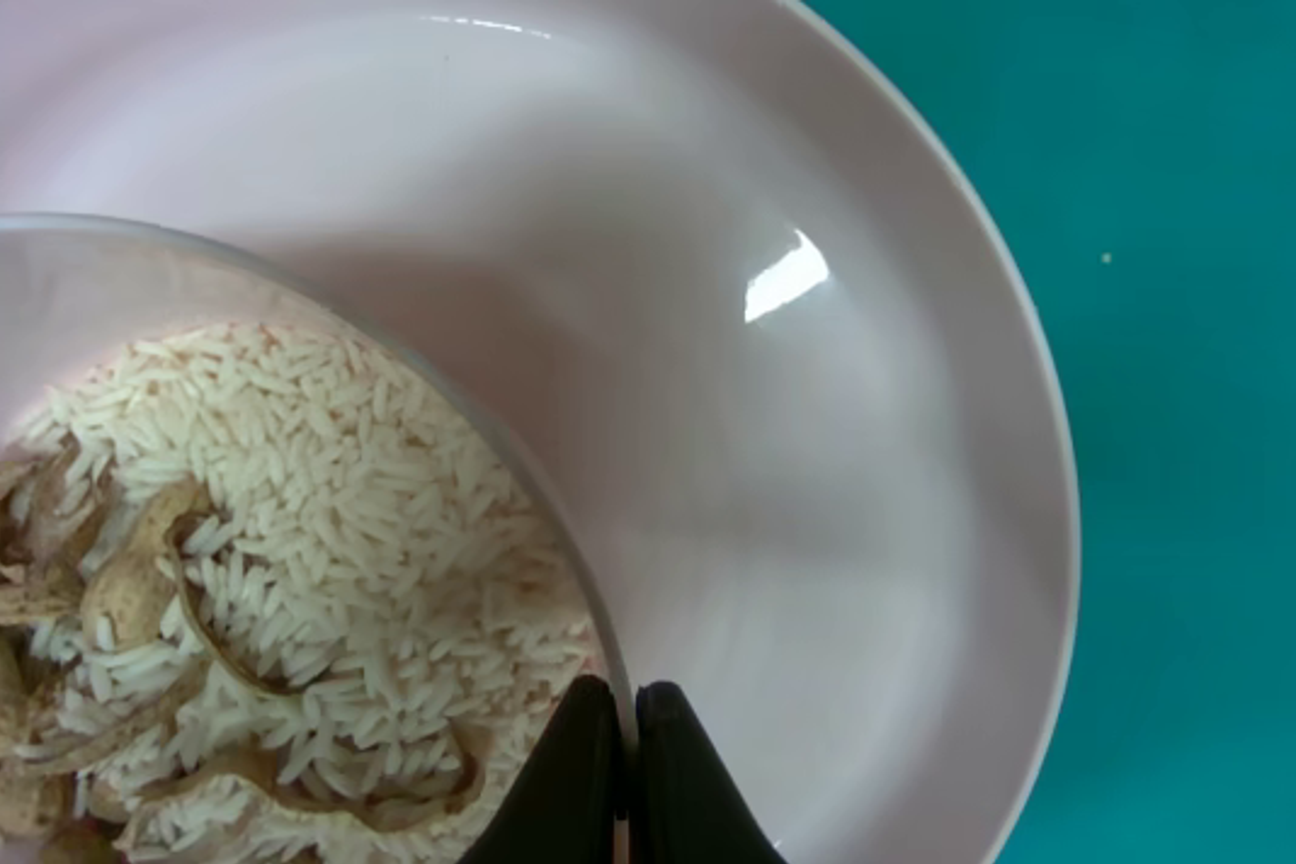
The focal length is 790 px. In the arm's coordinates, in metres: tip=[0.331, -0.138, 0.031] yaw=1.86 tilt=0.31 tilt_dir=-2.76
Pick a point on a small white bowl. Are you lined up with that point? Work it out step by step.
Small white bowl: pixel (144, 280)
Where the gripper would land: (628, 619)
Offset right in the picture ≈ -0.067 m
Offset up in the picture ≈ 0.052 m
Picture right, in the arm's axes = (cos(yaw), sin(yaw)) = (cos(1.86), sin(1.86)) = (-0.285, 0.958)
Picture up, in the arm's axes = (-sin(yaw), cos(yaw)) = (-0.958, -0.285)
Move = offset right * picture right + offset up * picture up = -0.067 * (-0.285, 0.958) + 0.052 * (-0.958, -0.285) = (-0.031, -0.079) m
New position = tip + move = (0.331, -0.138) + (-0.031, -0.079) = (0.300, -0.217) m
Length of the move = sqrt((-0.031)^2 + (-0.079)^2) = 0.085 m
Lined up (within 0.02 m)? 0.085 >= 0.02, so no
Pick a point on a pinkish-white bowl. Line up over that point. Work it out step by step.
Pinkish-white bowl: pixel (821, 438)
Where the gripper would land: (628, 619)
Offset right in the picture ≈ 0.030 m
Offset up in the picture ≈ 0.030 m
Picture right, in the arm's axes = (cos(yaw), sin(yaw)) = (cos(1.86), sin(1.86)) = (-0.285, 0.958)
Picture up, in the arm's axes = (-sin(yaw), cos(yaw)) = (-0.958, -0.285)
Move = offset right * picture right + offset up * picture up = 0.030 * (-0.285, 0.958) + 0.030 * (-0.958, -0.285) = (-0.037, 0.020) m
New position = tip + move = (0.331, -0.138) + (-0.037, 0.020) = (0.294, -0.118) m
Length of the move = sqrt((-0.037)^2 + 0.020^2) = 0.042 m
Lined up before the move (within 0.02 m)? 0.042 >= 0.02, so no
